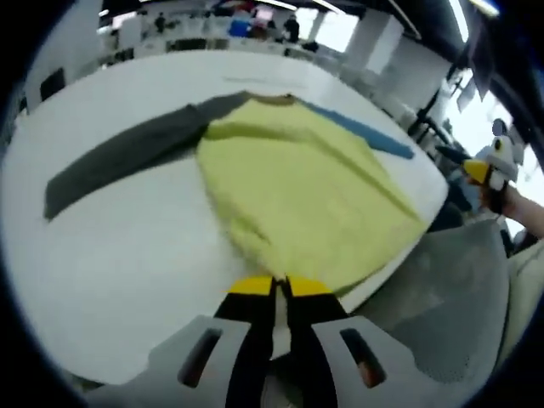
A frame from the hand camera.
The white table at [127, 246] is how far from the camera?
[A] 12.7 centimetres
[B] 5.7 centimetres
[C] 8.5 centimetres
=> [A] 12.7 centimetres
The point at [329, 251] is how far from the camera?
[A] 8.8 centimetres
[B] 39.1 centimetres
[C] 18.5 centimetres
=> [C] 18.5 centimetres
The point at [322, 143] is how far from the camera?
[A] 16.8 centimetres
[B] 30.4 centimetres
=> [B] 30.4 centimetres
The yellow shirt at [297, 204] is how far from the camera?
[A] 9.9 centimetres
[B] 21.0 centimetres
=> [B] 21.0 centimetres
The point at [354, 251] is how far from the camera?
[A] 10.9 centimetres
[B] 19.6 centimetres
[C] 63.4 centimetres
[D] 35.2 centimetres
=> [B] 19.6 centimetres
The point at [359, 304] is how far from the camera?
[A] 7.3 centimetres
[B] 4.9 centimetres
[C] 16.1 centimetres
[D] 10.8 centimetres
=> [C] 16.1 centimetres
